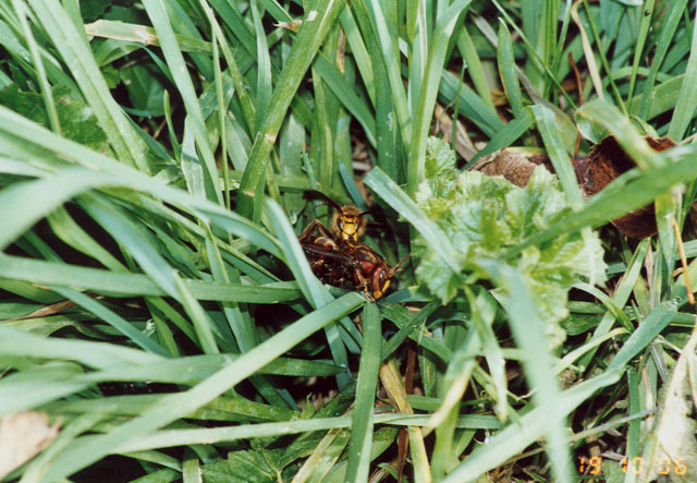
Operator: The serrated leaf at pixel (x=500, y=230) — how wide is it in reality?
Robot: 3.2 cm
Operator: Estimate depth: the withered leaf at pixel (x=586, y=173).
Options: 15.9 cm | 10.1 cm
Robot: 15.9 cm
